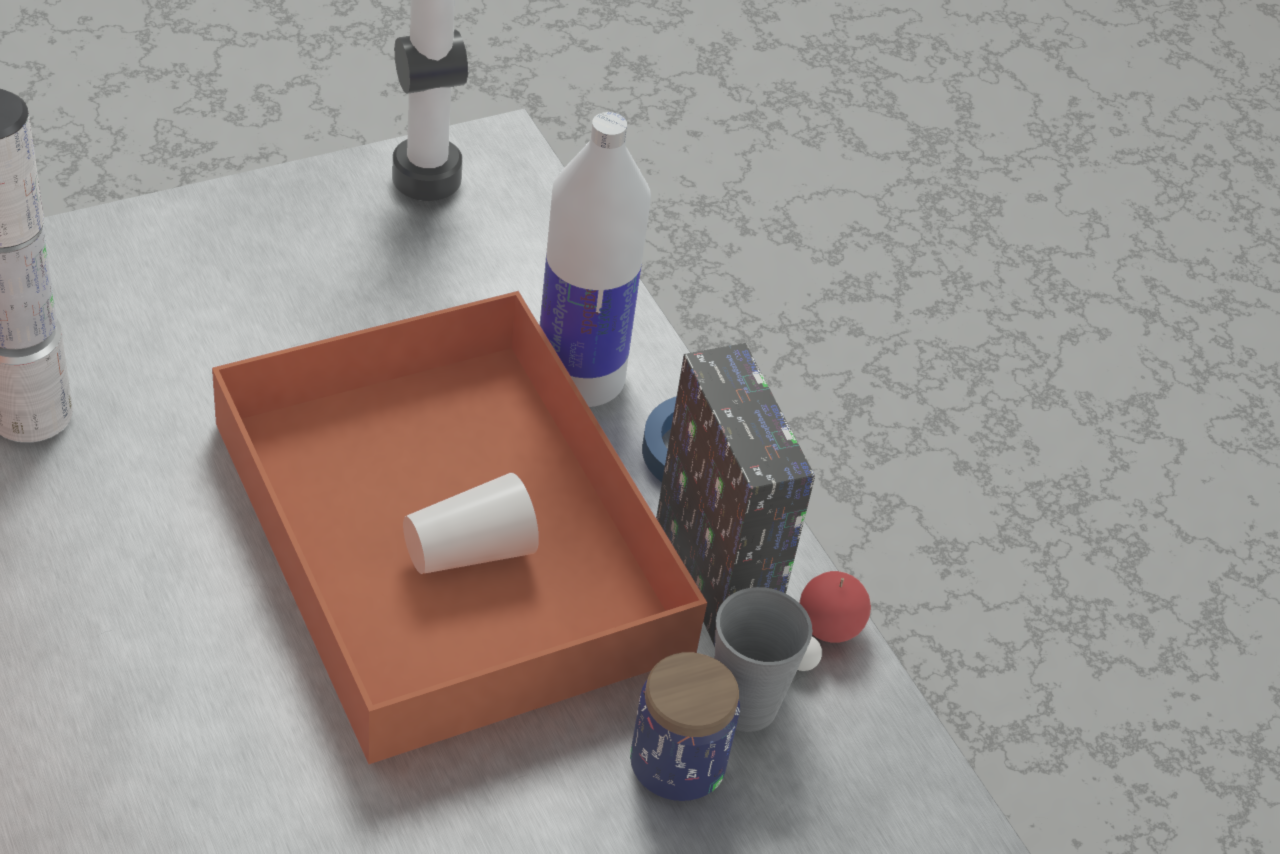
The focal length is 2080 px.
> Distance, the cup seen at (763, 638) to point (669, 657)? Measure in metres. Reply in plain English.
0.12 m
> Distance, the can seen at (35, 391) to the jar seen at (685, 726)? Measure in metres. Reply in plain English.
0.66 m
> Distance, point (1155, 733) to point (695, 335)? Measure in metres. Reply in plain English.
0.88 m
